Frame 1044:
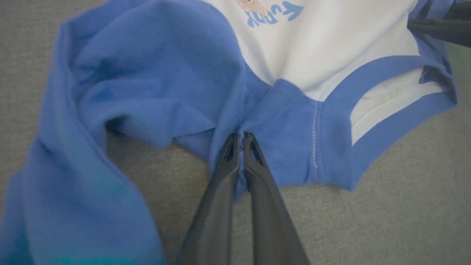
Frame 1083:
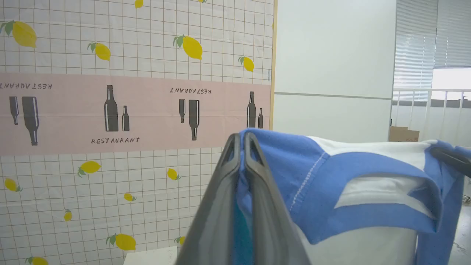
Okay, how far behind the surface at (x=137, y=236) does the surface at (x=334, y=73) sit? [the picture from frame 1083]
452 millimetres
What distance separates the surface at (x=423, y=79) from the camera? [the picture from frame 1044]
150 millimetres
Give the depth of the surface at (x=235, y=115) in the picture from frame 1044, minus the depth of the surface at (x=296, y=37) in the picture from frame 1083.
-1009 millimetres
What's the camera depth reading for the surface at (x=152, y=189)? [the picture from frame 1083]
776 millimetres
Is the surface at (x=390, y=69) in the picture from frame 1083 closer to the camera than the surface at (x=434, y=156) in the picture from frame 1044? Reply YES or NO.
NO
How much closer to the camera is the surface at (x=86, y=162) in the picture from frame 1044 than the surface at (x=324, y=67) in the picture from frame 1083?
1128 millimetres
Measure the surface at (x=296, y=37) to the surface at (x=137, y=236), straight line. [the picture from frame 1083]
1369 millimetres
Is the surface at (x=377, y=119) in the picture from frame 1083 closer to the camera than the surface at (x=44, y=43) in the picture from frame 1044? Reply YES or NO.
NO
